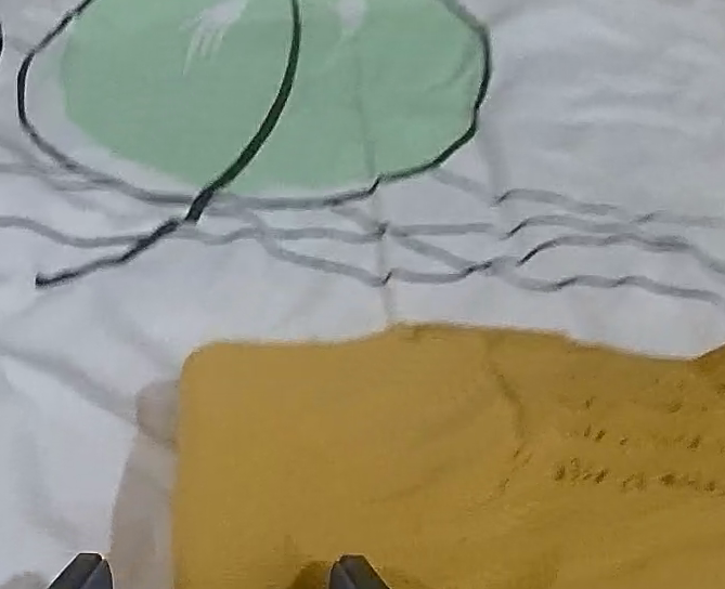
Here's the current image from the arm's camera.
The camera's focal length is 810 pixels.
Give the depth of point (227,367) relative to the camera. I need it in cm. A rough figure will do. Roughly 19cm.
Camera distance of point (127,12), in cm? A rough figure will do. Approximately 40cm.
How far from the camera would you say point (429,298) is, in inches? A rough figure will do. Point (429,298) sits about 10in away.
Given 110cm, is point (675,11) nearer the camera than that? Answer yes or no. yes
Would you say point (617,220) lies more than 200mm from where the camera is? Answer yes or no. yes
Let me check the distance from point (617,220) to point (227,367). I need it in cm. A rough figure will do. It comes to 18cm.
